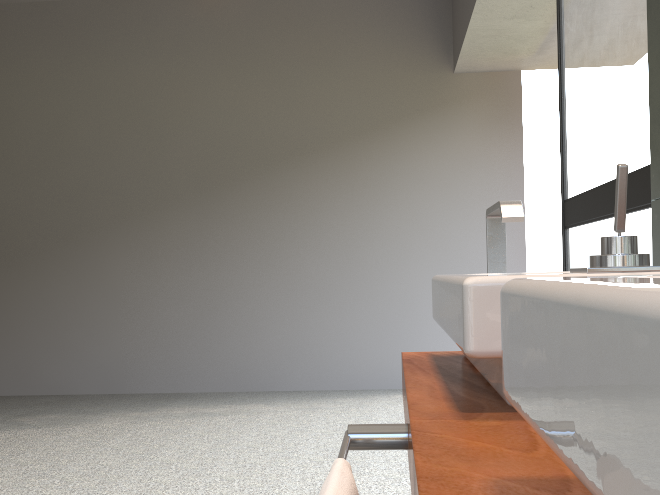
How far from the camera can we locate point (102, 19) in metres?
6.77

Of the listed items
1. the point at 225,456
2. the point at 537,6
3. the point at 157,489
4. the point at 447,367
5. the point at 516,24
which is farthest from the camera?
the point at 516,24

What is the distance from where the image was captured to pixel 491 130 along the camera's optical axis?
258 inches

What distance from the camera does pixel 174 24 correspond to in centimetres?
674

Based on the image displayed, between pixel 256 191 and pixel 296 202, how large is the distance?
0.31m

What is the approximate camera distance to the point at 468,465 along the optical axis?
699 millimetres

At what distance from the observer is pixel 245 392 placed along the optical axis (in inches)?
259

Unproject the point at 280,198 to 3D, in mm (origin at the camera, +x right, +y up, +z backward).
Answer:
(-370, 364, -6640)

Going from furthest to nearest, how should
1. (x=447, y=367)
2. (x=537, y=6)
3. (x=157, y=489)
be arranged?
(x=537, y=6)
(x=157, y=489)
(x=447, y=367)

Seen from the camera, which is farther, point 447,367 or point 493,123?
point 493,123

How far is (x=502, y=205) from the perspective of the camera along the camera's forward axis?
1614 millimetres

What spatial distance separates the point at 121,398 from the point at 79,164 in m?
1.80

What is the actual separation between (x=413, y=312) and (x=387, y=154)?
118 cm

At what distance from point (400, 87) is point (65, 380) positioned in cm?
336

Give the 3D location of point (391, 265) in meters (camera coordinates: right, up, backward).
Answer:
(0.45, -0.13, -6.57)

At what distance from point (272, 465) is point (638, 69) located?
232cm

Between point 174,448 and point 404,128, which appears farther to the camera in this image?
point 404,128

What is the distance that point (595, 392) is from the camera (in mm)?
331

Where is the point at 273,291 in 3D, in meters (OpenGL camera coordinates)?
(-0.42, -0.33, -6.63)

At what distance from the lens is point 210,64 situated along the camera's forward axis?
671 cm

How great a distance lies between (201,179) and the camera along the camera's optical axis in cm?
669

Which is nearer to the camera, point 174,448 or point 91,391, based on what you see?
point 174,448

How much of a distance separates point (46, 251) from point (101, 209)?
21.1 inches
